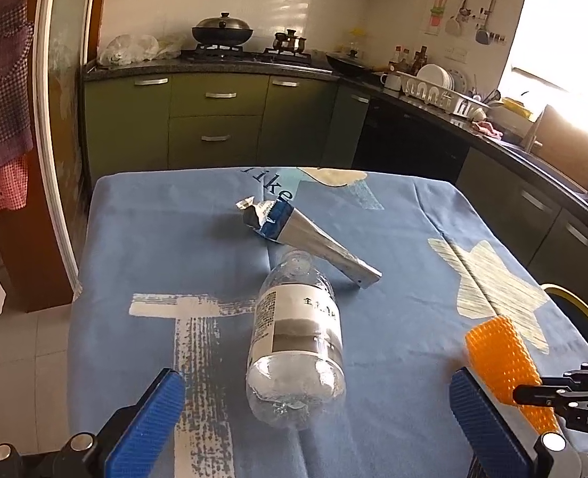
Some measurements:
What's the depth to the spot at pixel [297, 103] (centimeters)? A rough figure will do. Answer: 161 centimeters
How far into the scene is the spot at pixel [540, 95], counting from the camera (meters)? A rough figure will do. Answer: 1.16 meters
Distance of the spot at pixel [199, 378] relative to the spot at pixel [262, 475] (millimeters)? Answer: 86 millimeters
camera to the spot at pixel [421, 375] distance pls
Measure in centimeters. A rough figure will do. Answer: 25 centimeters
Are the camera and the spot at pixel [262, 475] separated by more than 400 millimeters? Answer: No
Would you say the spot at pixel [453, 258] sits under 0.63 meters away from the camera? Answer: Yes
